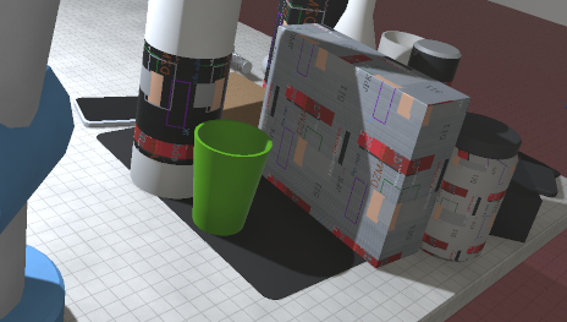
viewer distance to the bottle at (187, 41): 585 millimetres
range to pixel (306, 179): 687 millimetres
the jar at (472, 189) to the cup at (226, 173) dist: 231 millimetres
